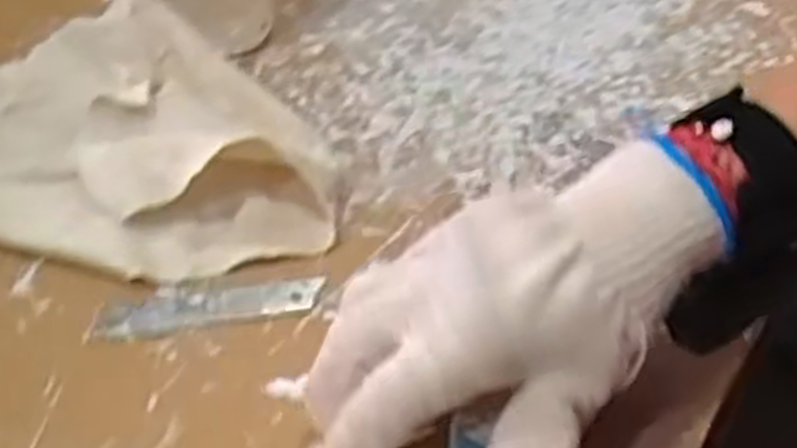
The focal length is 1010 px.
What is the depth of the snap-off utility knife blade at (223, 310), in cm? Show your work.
Opposite edges: (93, 323), (327, 287)
Physical size ≈ 10.3 cm
Size in pixels = √((327 − 93)² + (323 − 287)²) = 237 px
Distance from the camera = focal length × physical size ÷ size in pixels = 1010 × 10.3 ÷ 237 = 43.9 cm
